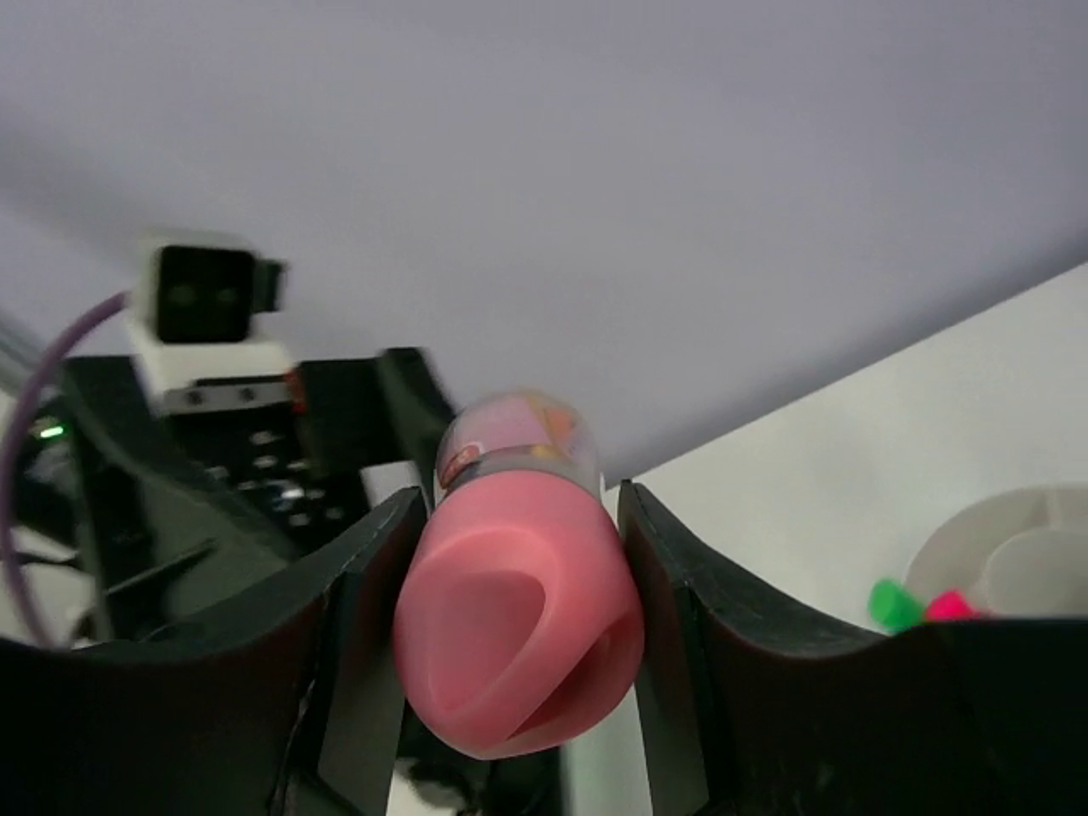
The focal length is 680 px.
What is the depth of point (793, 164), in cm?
50.6
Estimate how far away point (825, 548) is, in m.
0.499
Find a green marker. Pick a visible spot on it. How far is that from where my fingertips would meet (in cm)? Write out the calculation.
Where the fingertips would meet: pixel (523, 499), depth ≈ 14.9 cm
Green marker: pixel (896, 611), depth ≈ 32.5 cm
Ahead = object depth − fingertip depth = 32.5 − 14.9 = 17.6 cm
Right of the fingertips ≈ 17.6 cm
Down from the fingertips ≈ 7.8 cm
Distance = √(ahead² + right² + down²) = √(17.6² + 17.6² + 7.8²) = 26.1 cm
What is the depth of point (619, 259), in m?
0.551
